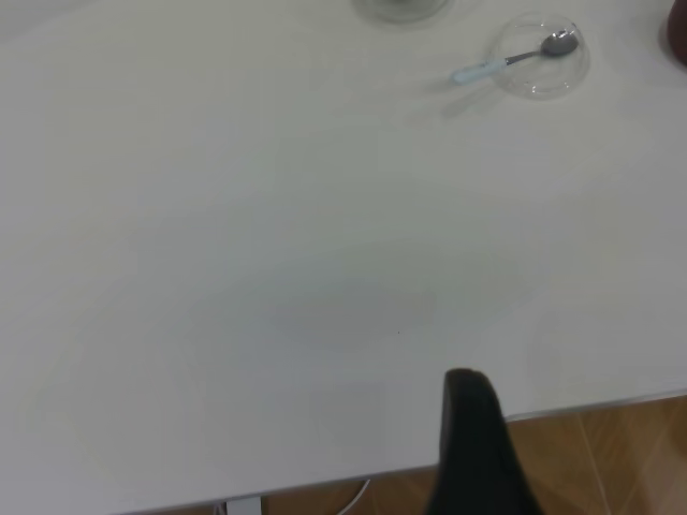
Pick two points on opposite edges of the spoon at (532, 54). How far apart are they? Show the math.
Real size ≈ 11.7 cm
Endpoints: (458, 83), (577, 37)
Size in the image = sqrt((577 - 458)^2 + (83 - 37)^2) = 128 px
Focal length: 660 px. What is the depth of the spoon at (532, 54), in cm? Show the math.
Distance = focal length * real size / size in the image = 660 * 11.7 / 128 = 60.3 cm
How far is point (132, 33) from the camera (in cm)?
62.9
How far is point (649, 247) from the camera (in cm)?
50.7
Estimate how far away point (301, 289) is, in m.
0.509
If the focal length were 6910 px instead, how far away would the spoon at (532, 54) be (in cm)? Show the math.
Distance = focal length * real size / size in the image = 6910 * 11.7 / 128 = 631.6 cm
